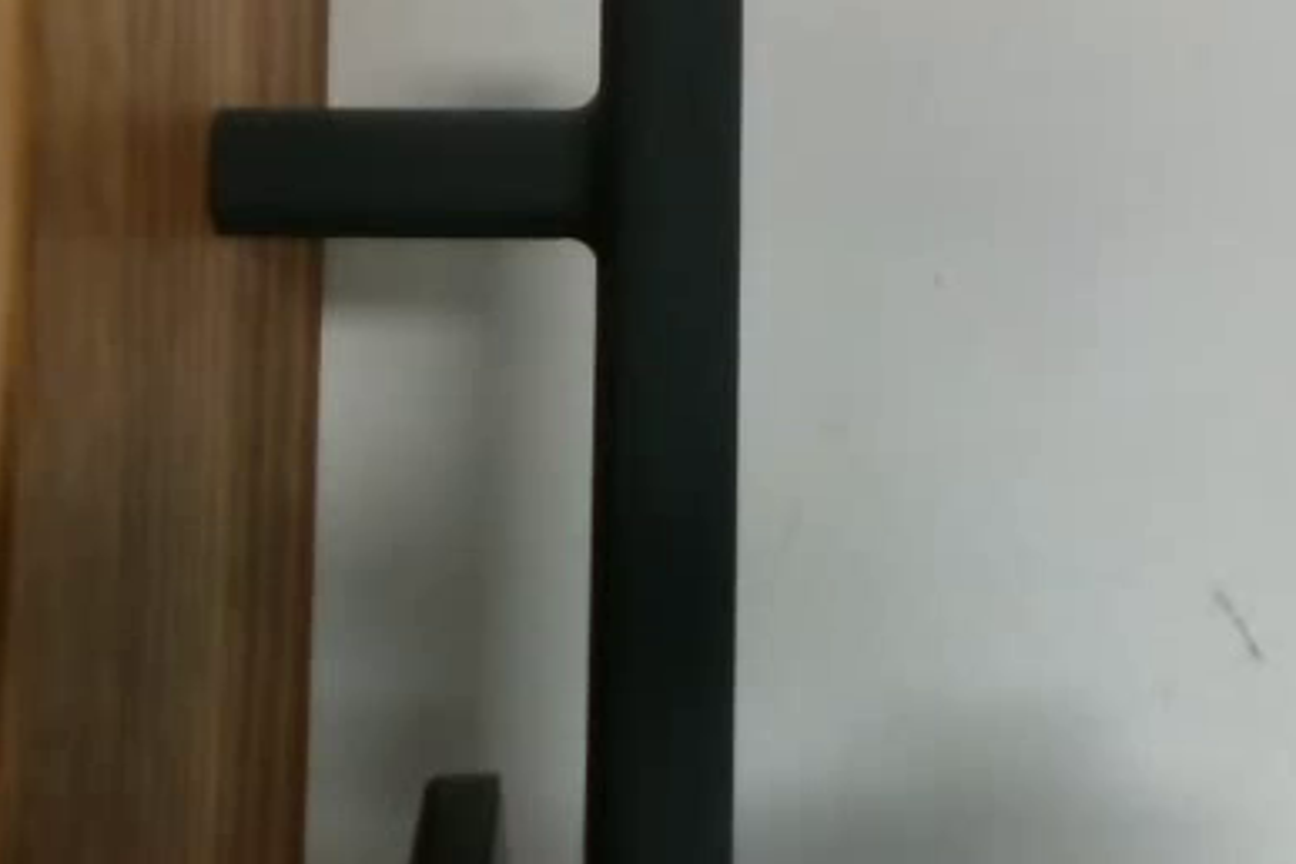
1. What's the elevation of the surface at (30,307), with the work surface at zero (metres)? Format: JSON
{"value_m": 0.112}
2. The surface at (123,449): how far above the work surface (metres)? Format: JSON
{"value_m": 0.088}
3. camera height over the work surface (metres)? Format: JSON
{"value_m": 0.267}
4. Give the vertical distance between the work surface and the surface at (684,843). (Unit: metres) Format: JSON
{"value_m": 0.061}
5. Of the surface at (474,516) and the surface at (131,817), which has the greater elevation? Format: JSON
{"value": "surface at (131,817)"}
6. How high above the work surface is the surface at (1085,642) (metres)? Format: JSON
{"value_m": 0.000}
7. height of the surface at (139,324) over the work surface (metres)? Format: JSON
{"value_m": 0.085}
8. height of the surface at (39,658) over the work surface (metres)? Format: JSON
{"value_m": 0.106}
